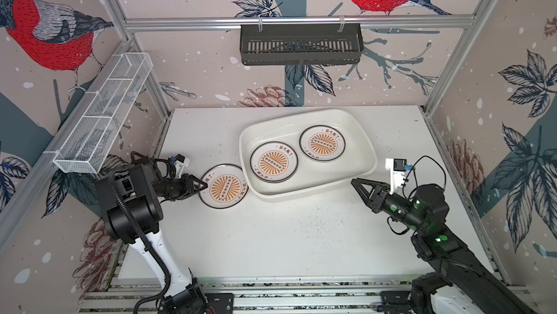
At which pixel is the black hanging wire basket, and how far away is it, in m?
(260, 44), 0.954 m
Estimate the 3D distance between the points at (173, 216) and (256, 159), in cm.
34.3
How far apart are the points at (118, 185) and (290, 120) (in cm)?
64.2
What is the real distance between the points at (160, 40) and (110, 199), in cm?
67.4
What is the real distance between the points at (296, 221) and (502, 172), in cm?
65.1
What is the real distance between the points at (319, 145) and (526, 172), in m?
0.620
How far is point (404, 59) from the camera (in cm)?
109.5
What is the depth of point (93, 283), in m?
0.808
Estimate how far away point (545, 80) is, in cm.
68.3
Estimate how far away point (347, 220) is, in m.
0.910
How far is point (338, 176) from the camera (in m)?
1.033
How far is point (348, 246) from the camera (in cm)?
85.5
